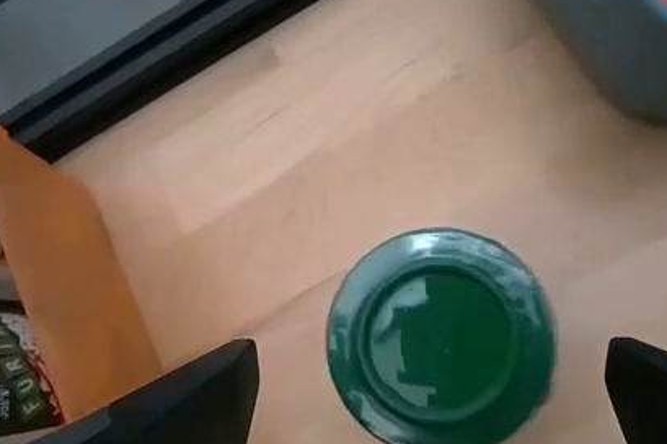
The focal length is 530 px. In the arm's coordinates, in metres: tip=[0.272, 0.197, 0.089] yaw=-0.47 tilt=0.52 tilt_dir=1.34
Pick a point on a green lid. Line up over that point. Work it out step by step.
Green lid: pixel (439, 340)
Going straight down, the gripper lands at: (426, 368)
Offset right in the picture ≈ 0.003 m
Offset up in the picture ≈ 0.005 m
Picture right, in the arm's axes = (cos(yaw), sin(yaw)) = (cos(-0.47), sin(-0.47)) = (0.892, -0.453)
Picture up, in the arm's axes = (-sin(yaw), cos(yaw)) = (0.453, 0.892)
Move = offset right × picture right + offset up × picture up = 0.003 × (0.892, -0.453) + 0.005 × (0.453, 0.892) = (0.005, 0.003) m
New position = tip + move = (0.272, 0.197) + (0.005, 0.003) = (0.277, 0.200) m
Length of the move = √(0.005² + 0.003²) = 0.006 m
Lined up to begin with (within 0.02 m)? 0.006 < 0.02, so yes
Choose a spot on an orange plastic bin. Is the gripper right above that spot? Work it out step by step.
Orange plastic bin: pixel (49, 288)
Going straight down, the gripper lands at: (426, 368)
Offset right in the picture ≈ -0.130 m
Offset up in the picture ≈ 0.027 m
Picture right, in the arm's axes = (cos(yaw), sin(yaw)) = (cos(-0.47), sin(-0.47)) = (0.892, -0.453)
Picture up, in the arm's axes = (-sin(yaw), cos(yaw)) = (0.453, 0.892)
Move = offset right × picture right + offset up × picture up = -0.130 × (0.892, -0.453) + 0.027 × (0.453, 0.892) = (-0.104, 0.083) m
New position = tip + move = (0.272, 0.197) + (-0.104, 0.083) = (0.168, 0.280) m
Length of the move = √((-0.104)² + 0.083²) = 0.133 m
Lined up (within 0.02 m)? 0.133 ≥ 0.02, so no
